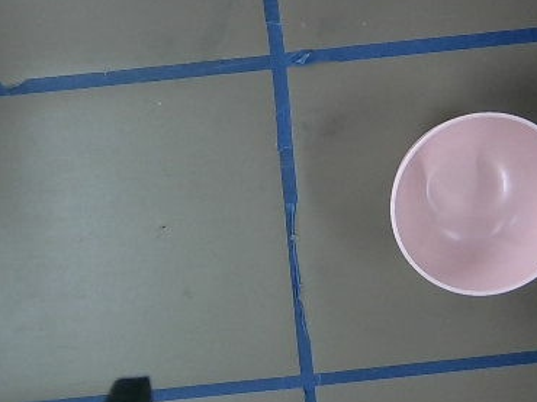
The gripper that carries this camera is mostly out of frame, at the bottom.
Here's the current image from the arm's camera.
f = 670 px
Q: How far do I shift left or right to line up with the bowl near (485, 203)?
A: Right by 11.4 cm.
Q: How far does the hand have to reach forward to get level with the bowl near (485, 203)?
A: 31.7 cm.
